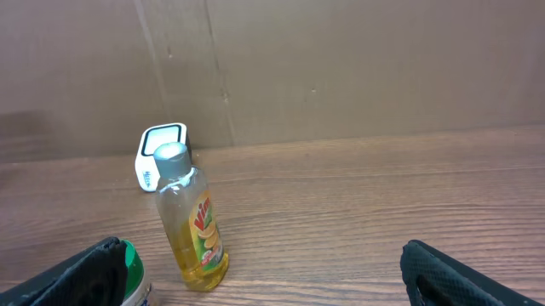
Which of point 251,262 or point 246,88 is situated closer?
point 251,262

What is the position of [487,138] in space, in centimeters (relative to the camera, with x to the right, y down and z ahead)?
(42.5, -2.5, 53.5)

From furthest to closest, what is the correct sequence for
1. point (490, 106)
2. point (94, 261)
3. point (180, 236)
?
point (490, 106)
point (180, 236)
point (94, 261)

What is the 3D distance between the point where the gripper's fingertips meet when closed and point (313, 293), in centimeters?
22.3

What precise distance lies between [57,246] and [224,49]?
443mm

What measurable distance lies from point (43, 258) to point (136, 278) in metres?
0.248

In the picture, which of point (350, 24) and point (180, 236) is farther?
point (350, 24)

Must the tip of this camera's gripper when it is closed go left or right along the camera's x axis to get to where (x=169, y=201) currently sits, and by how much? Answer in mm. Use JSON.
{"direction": "left", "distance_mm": 94}

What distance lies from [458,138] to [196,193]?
54.0cm

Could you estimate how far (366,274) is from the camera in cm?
29.5

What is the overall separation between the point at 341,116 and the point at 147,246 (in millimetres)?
442

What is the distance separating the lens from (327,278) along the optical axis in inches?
11.72

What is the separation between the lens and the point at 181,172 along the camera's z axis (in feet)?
0.848

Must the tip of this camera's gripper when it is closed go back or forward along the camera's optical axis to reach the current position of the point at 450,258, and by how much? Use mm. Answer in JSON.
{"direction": "back", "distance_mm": 18}

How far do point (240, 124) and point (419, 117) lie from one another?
386mm

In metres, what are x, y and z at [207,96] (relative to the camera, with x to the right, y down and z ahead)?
(-0.139, -0.123, 0.612)

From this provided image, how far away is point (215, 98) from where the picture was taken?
0.612 m

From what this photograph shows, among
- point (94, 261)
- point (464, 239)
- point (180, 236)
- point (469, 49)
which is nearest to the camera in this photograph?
point (94, 261)

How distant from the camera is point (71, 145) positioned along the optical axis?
714 millimetres

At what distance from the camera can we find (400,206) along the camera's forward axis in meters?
0.388

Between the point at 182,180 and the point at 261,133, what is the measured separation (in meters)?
0.388

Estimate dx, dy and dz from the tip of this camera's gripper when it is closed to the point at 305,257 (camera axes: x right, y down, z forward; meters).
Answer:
(0.042, 0.091, 0.233)

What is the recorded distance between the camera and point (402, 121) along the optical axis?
58.7 centimetres

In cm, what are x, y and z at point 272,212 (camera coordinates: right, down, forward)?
(0.3, 9.1, 41.1)

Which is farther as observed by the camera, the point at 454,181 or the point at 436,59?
the point at 436,59

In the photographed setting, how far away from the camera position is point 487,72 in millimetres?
527

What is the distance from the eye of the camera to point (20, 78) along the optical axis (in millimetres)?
646
